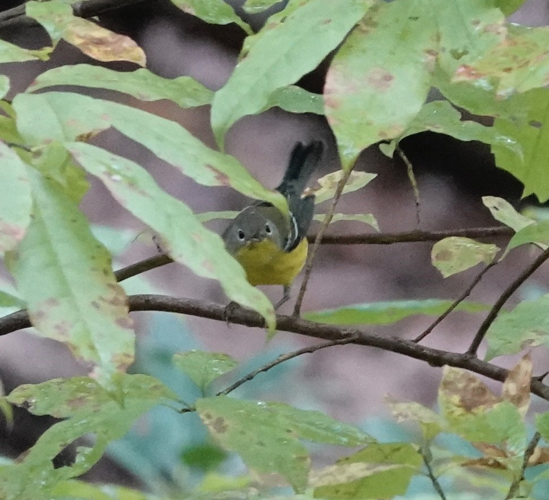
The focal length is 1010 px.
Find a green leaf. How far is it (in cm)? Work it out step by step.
Location: (140, 130)
Edge pixels: (13, 99), (285, 203)
Size in the image = √((285 - 13)² + (203 - 99)²) = 291 px
Actual size ≈ 16.1 cm
Distance = focal length × actual size / size in the image = 1010 × 16.1 / 291 = 55.9 cm
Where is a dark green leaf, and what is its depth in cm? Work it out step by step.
Location: (127, 84)
Edge pixels: (38, 76), (212, 94)
Size in the image = √((212 - 38)² + (94 - 76)²) = 175 px
Actual size ≈ 11.1 cm
Distance = focal length × actual size / size in the image = 1010 × 11.1 / 175 = 64.1 cm
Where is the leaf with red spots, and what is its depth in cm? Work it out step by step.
Location: (72, 283)
Edge pixels: (28, 169), (110, 383)
Size in the image = √((110 - 28)² + (383 - 169)²) = 229 px
Actual size ≈ 11.8 cm
Distance = focal length × actual size / size in the image = 1010 × 11.8 / 229 = 52.0 cm
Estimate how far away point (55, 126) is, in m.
0.552
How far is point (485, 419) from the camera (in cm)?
62.7
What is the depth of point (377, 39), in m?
0.573
